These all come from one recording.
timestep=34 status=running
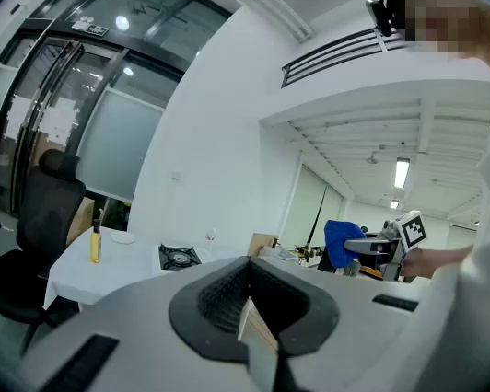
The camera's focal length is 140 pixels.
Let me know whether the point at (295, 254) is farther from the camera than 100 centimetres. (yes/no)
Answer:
Yes
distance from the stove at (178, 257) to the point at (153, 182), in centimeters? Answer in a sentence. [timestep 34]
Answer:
The stove at (178, 257) and the point at (153, 182) sit about 101 centimetres from each other.
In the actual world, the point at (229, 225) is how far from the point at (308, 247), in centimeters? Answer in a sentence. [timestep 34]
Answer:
The distance of the point at (229, 225) from the point at (308, 247) is about 270 centimetres.
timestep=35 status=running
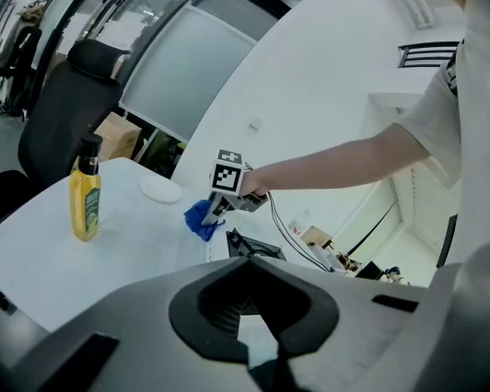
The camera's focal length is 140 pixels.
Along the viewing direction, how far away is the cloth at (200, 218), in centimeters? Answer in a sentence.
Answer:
The camera is separated from the cloth at (200, 218) by 36 centimetres.
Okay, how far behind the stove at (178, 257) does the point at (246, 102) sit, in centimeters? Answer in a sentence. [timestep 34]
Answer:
The extra depth of the point at (246, 102) over the stove at (178, 257) is 107 centimetres.
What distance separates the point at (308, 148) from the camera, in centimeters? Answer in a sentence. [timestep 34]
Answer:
The estimated depth of the point at (308, 148) from the camera is 254 centimetres.
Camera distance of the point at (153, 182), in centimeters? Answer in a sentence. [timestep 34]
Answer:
The camera is separated from the point at (153, 182) by 132 centimetres.
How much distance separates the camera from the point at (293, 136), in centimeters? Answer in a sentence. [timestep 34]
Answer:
In camera coordinates, the point at (293, 136) has a depth of 222 centimetres.
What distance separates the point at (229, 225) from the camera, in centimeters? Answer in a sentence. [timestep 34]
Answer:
Judging by eye, the point at (229, 225) is 191 centimetres from the camera.
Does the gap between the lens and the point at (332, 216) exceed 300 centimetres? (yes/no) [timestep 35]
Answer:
No
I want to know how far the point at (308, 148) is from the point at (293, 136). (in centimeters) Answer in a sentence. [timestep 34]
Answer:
The straight-line distance between the point at (308, 148) and the point at (293, 136) is 54 centimetres.
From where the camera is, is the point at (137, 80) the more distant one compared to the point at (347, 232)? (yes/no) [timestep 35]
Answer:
No
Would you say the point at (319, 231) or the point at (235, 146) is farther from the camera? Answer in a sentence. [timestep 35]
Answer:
In terms of distance to the camera, between the point at (319, 231) and the point at (235, 146) the larger belongs to the point at (319, 231).
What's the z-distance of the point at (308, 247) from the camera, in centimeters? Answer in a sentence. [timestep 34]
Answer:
The range from the camera to the point at (308, 247) is 350 centimetres.
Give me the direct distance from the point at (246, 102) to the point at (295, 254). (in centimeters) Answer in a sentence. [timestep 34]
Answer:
The straight-line distance between the point at (246, 102) and the point at (295, 254) is 301 centimetres.
